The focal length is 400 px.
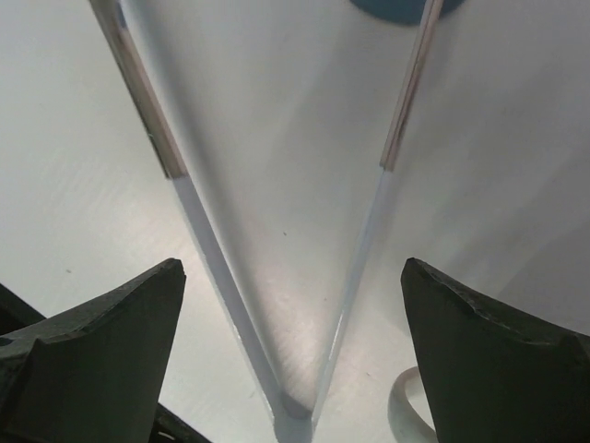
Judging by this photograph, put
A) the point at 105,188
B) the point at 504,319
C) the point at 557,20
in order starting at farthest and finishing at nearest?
1. the point at 105,188
2. the point at 557,20
3. the point at 504,319

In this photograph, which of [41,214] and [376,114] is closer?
[376,114]

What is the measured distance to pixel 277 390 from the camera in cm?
21.6

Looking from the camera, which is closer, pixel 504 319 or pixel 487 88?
pixel 504 319

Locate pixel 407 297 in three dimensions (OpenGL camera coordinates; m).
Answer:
(0.041, -0.028, -0.144)

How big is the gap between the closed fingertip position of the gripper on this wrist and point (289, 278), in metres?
0.055

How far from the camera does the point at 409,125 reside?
0.604ft

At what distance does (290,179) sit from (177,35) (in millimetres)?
85

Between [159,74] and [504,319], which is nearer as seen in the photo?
[504,319]

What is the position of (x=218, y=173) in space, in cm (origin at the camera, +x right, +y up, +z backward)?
(-3.8, 2.3, -19.6)

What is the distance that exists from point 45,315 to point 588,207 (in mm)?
284

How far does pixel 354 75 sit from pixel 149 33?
0.098m

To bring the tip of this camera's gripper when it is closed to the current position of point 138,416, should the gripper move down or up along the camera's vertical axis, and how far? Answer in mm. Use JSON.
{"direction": "down", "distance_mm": 36}

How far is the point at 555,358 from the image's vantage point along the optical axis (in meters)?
0.064

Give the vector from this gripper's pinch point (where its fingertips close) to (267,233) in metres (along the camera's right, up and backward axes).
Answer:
(-0.013, 0.011, -0.050)

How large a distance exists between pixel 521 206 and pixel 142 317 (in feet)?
0.563

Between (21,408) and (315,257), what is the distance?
0.487ft

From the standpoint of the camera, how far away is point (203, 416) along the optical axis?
22.3 cm

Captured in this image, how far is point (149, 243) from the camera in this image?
0.206m

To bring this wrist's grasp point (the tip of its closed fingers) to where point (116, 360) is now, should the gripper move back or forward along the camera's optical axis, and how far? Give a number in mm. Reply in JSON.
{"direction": "back", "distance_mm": 56}

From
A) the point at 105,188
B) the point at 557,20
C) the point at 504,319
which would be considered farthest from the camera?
the point at 105,188

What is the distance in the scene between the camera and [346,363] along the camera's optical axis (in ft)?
0.688

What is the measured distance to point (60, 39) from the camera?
189 mm

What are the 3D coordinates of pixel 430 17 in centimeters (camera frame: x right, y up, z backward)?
(6.0, 9.0, -17.4)

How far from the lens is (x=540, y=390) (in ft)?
0.217

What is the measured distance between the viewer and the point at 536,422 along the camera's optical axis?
68 millimetres

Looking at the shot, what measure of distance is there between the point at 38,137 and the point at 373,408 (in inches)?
8.84
